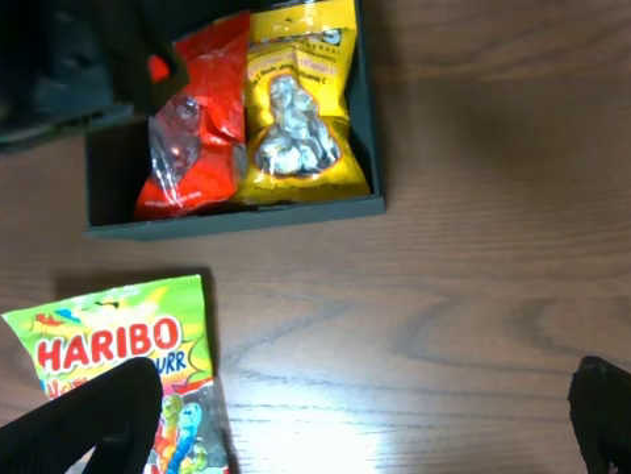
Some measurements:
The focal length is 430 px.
### If the image gets a direction arrow showing which way the gripper must move to reach the yellow snack packet seen at (305, 170), does it point right or left?
Left.

### If I rotate the picture 270 degrees clockwise, is the gripper below or above the yellow snack packet seen at (305, 170)?
Above.

